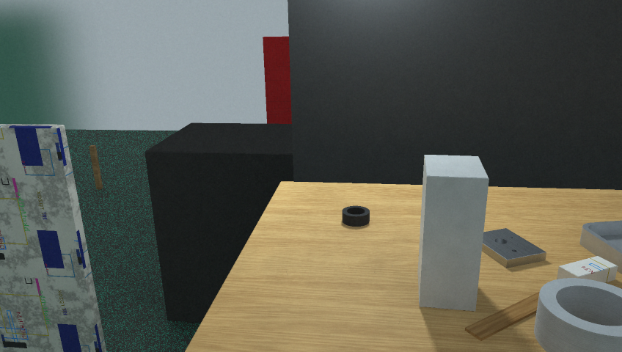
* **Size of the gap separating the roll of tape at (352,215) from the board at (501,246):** 170 millimetres
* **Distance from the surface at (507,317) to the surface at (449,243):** 112 millimetres
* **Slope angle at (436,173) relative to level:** 2 deg
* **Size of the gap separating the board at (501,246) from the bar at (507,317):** 68 millimetres
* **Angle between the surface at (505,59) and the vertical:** 0 deg
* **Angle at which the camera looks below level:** 19 deg
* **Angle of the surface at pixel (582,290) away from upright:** 1 deg
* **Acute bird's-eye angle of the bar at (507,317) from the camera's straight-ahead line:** 59 deg
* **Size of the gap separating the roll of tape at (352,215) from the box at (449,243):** 169 millimetres
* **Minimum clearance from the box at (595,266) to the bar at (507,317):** 39 millimetres
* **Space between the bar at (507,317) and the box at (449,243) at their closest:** 18 millimetres
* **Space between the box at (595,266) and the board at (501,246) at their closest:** 48 millimetres
